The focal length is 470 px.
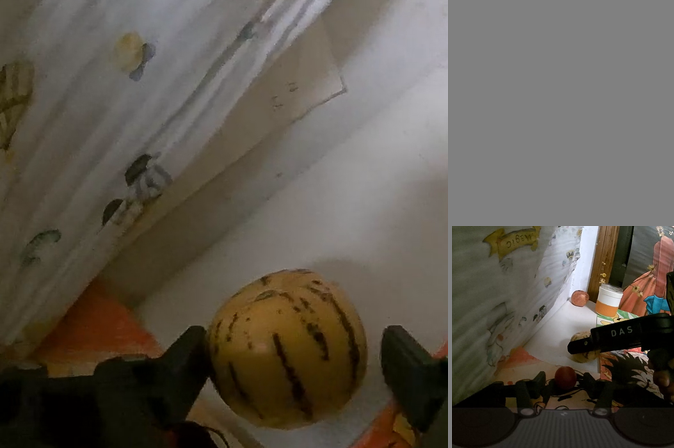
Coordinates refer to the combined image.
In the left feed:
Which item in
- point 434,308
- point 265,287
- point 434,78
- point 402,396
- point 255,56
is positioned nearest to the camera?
point 402,396

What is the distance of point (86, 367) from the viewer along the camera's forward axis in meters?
0.216

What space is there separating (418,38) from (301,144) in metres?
0.104

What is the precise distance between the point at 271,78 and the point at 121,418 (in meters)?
0.194

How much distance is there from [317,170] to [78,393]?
0.628 ft

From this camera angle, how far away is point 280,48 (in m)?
0.195

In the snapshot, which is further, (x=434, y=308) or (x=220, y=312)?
(x=434, y=308)

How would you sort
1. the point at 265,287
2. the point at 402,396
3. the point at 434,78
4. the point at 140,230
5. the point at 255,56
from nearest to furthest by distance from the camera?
the point at 402,396, the point at 265,287, the point at 255,56, the point at 140,230, the point at 434,78

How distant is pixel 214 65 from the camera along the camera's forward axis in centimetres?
18.3

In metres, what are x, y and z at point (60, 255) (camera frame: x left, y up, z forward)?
(0.069, -0.013, 0.195)

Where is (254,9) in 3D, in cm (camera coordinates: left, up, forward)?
(-1.0, 8.6, 17.9)

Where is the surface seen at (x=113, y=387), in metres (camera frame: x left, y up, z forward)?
(0.022, -0.031, 0.087)

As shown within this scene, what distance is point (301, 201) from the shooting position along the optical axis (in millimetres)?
239

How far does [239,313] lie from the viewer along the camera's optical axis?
0.441 feet

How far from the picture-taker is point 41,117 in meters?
0.173

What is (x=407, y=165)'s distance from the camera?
8.77 inches

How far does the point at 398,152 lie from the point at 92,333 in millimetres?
177

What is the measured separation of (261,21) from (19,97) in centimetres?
10.0

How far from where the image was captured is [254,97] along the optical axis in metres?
0.231

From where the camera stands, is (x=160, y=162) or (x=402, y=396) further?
(x=160, y=162)

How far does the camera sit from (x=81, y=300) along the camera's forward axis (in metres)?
0.224

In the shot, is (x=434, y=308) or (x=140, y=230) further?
(x=140, y=230)

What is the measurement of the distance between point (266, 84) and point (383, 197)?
80mm
